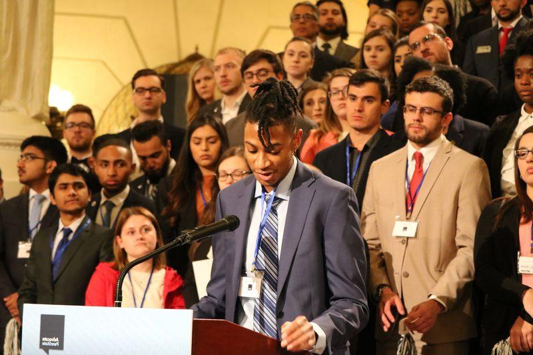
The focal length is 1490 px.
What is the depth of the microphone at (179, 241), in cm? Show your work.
Edge pixels: (114, 299), (237, 216)
Physical size across the view ≈ 43.7 cm
Size in the image = √((237 - 114)² + (299 - 216)²) = 148 px
Depth = focal length × physical size / size in the image = 1490 × 43.7 / 148 = 440.0 cm
